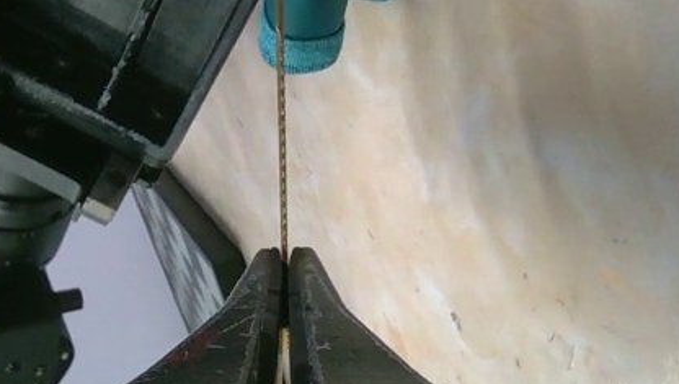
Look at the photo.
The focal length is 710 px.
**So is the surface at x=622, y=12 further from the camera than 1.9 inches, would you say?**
Yes

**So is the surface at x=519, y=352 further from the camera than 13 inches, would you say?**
No

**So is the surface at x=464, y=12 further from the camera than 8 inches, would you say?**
No

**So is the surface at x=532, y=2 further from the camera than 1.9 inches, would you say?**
Yes

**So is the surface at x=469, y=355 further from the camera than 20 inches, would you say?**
No

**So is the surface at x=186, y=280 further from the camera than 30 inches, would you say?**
No

